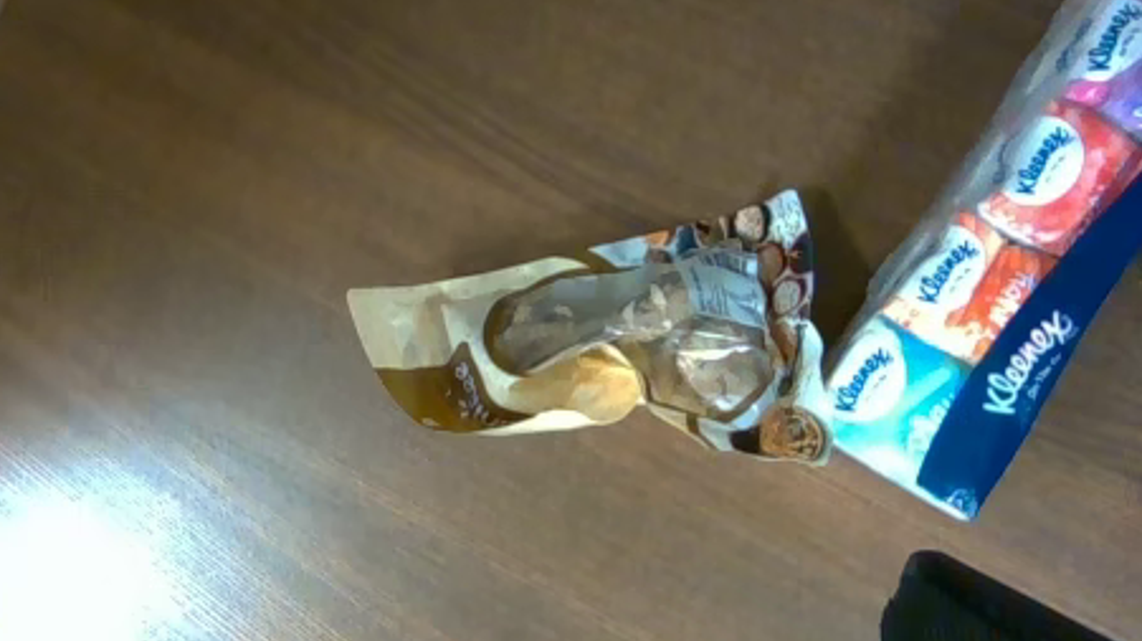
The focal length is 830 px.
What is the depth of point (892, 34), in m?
0.398
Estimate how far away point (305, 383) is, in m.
0.449
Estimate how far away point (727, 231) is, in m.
0.403
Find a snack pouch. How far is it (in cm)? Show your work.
Position in the image: (657, 323)
Edges: (410, 415), (810, 325)
Apparent span = √((810 − 410)² + (415 − 325)²) = 410 px
Real span ≈ 17.9 cm
Distance = focal length × real span / apparent span = 830 × 17.9 / 410 = 36.2 cm
